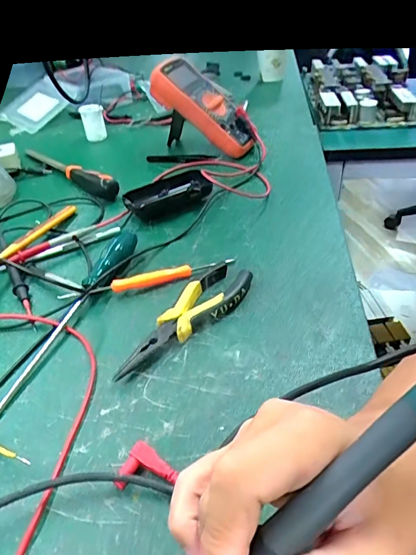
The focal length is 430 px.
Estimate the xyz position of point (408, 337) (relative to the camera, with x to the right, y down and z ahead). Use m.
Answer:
(0.486, 0.145, 1.036)

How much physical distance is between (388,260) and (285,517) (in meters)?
1.570

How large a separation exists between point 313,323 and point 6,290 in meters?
0.300

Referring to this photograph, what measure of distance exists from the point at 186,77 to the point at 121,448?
0.510 meters

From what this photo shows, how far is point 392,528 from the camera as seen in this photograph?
16.7cm

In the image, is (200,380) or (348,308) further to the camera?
(348,308)

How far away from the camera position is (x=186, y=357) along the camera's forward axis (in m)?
0.350

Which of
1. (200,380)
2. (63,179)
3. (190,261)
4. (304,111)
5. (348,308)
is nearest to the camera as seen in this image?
(200,380)

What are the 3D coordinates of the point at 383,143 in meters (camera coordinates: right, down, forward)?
(0.265, -0.202, 0.643)

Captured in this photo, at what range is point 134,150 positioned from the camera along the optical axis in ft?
2.315

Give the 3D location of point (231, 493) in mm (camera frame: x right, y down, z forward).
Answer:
(8, 74, 145)

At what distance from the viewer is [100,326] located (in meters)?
0.386

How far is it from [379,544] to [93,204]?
49.2cm

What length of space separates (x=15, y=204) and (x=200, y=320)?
339 mm

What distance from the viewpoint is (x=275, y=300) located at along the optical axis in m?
0.397

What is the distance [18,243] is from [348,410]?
1.192 ft

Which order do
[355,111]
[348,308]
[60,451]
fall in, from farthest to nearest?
[355,111]
[348,308]
[60,451]

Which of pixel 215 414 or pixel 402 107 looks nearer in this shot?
pixel 215 414

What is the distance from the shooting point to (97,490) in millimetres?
273

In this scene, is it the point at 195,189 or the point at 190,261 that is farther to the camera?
the point at 195,189

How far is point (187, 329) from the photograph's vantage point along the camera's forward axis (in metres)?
0.358

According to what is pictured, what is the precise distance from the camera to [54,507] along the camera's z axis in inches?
10.49

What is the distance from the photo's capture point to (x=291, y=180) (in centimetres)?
56.1
